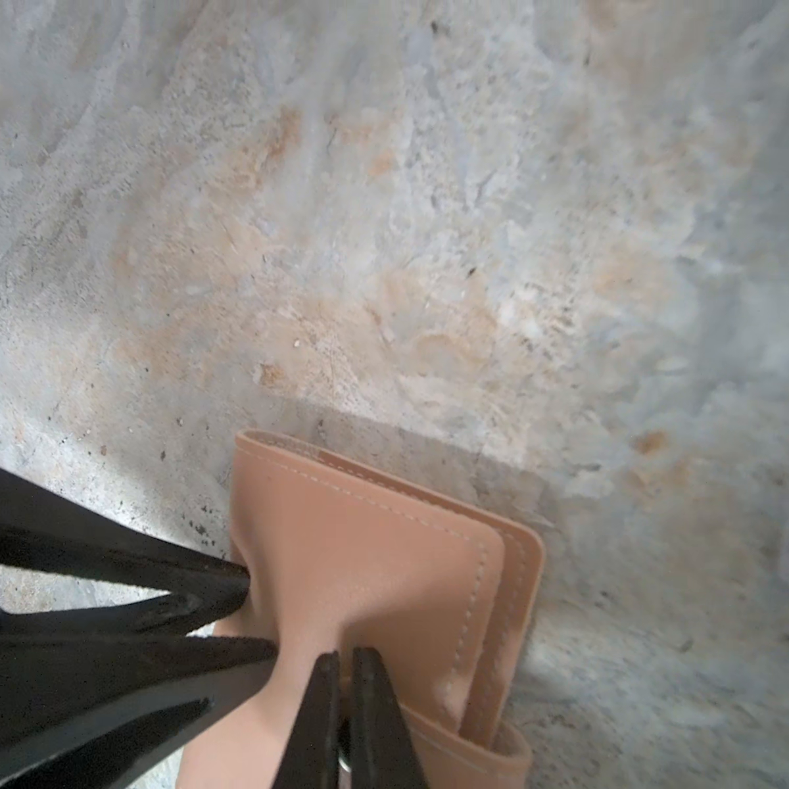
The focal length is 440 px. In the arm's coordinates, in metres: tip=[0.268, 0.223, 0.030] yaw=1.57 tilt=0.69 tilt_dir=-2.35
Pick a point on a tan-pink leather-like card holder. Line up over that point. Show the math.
Tan-pink leather-like card holder: at (383, 565)
Going straight down, the gripper lands at: (351, 671)
Error right in the image ≈ 0.003 m
Error up in the image ≈ 0.019 m
Image right, in the arm's axes = (cos(yaw), sin(yaw)) = (cos(1.57), sin(1.57)) = (0.001, 1.000)
Image up, in the arm's axes = (-sin(yaw), cos(yaw)) = (-1.000, 0.001)
Move = error right × image right + error up × image up = 0.003 × (0.001, 1.000) + 0.019 × (-1.000, 0.001) = (-0.019, 0.003) m
New position = tip + move = (0.268, 0.223) + (-0.019, 0.003) = (0.249, 0.226) m
Distance to move = √((-0.019)² + 0.003²) = 0.019 m
Lined up before moving (within 0.02 m)? 0.019 < 0.02, so yes
